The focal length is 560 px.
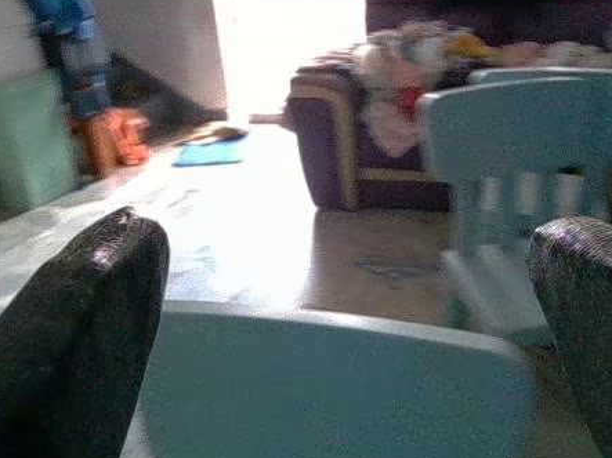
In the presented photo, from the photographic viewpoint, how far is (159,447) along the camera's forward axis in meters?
0.588

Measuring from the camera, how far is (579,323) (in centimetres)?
8.8

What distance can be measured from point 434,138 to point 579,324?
3.548 feet

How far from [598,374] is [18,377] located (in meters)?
0.078

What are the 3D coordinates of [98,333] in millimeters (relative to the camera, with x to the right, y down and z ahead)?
(-26, 13, 71)

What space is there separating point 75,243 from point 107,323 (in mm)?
17

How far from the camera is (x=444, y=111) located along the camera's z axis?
1.109 meters

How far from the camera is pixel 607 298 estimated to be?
8.0 cm

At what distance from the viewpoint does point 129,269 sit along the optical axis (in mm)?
83

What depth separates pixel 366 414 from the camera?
503 millimetres

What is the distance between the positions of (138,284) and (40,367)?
0.025 metres

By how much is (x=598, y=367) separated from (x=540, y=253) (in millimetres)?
24

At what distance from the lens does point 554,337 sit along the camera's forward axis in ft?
0.322

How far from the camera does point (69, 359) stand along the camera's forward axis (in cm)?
6.4

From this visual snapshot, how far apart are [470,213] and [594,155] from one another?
0.312 meters

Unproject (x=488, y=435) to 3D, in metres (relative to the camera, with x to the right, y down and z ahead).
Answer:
(0.151, 0.170, 0.475)

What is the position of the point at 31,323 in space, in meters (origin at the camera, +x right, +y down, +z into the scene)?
(-0.033, 0.011, 0.067)

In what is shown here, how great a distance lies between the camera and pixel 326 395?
50.8cm
